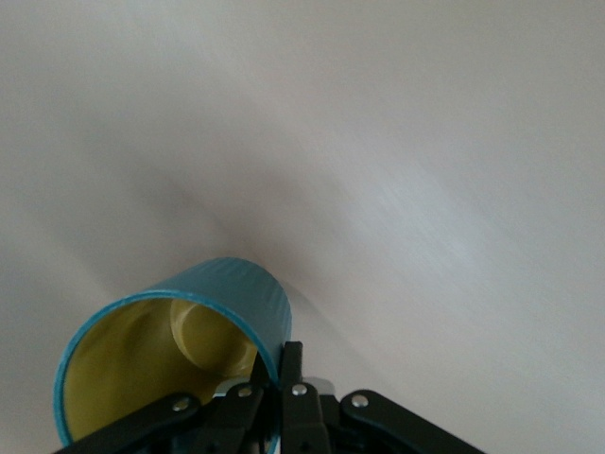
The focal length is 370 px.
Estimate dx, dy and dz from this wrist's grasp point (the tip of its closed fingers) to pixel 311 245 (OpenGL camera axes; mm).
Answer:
(15, 48, -83)

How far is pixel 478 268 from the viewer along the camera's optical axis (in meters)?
0.24

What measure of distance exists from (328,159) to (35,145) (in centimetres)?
19.8

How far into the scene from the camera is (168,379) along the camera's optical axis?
0.18 m

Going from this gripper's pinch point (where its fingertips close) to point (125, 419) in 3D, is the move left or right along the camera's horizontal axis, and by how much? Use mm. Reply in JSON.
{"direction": "left", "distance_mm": 40}

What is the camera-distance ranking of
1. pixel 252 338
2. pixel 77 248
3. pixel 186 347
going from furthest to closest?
pixel 77 248 > pixel 186 347 > pixel 252 338

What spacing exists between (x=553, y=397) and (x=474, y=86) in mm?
220

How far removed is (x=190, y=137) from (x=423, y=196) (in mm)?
158

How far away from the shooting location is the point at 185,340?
0.21 meters

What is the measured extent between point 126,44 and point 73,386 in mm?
208

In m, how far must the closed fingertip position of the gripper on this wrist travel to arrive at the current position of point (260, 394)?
0.05

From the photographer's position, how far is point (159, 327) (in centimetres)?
19.7

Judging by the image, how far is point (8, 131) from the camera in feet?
0.80

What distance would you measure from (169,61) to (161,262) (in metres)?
0.13

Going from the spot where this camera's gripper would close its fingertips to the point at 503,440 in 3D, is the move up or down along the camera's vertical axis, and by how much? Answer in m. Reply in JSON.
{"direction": "down", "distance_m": 0.091}

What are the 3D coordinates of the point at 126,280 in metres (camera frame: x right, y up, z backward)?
(-0.124, -0.036, -0.254)

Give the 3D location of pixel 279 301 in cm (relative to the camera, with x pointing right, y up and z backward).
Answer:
(-1.4, -4.0, -20.4)

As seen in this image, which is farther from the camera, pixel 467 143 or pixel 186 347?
pixel 467 143

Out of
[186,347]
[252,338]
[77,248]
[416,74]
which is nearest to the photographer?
[252,338]

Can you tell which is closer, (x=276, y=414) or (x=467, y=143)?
(x=276, y=414)

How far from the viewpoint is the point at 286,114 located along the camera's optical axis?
0.780 ft

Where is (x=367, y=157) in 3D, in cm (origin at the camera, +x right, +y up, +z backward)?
(4.1, 4.6, -23.9)

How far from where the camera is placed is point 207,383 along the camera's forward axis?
20.1cm

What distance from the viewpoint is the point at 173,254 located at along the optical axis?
25.0 cm

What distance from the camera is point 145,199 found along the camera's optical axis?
0.25 m

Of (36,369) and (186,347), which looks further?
(36,369)

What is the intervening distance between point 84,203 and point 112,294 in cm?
6.6
